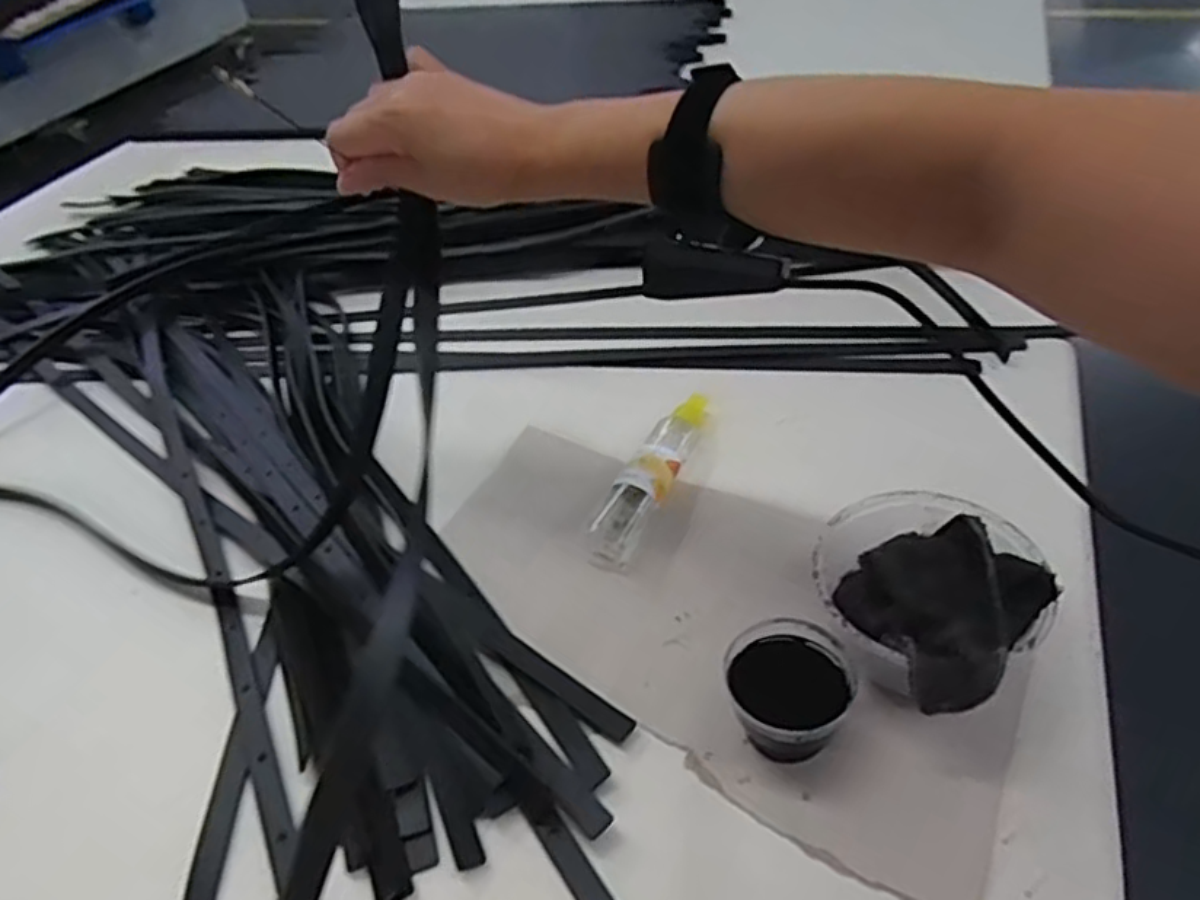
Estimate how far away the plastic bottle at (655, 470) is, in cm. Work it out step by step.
Edge pixels: (699, 393), (596, 564)
Actual span ≈ 13.9 cm
Span in the image = √((699 - 596)² + (564 - 393)²) = 200 px
Focal length ≈ 820 px
Distance = focal length × actual span / span in the image = 820 × 13.9 / 200 = 57.0 cm
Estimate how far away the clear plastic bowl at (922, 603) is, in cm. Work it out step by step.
Edge pixels: (829, 520), (1006, 673)
Actual span ≈ 12.6 cm
Span in the image = √((1006 - 829)² + (673 - 520)²) = 234 px
Distance = focal length × actual span / span in the image = 820 × 12.6 / 234 = 44.2 cm
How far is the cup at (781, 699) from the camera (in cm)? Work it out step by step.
Edge pixels: (789, 618), (789, 762)
Actual span ≈ 7.4 cm
Span in the image = 762 - 618 = 144 px
Distance = focal length × actual span / span in the image = 820 × 7.4 / 144 = 42.1 cm
